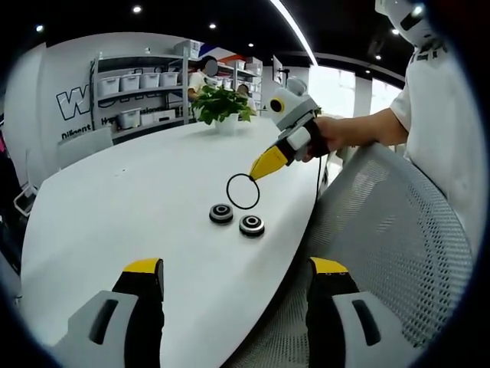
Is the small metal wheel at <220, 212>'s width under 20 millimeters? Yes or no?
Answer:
No
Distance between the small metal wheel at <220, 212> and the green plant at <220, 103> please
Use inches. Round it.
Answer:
It comes to 30 inches.
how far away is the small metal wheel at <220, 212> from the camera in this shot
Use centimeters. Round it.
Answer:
It's roughly 28 centimeters from the lens.
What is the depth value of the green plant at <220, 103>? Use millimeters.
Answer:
Around 823 millimeters.
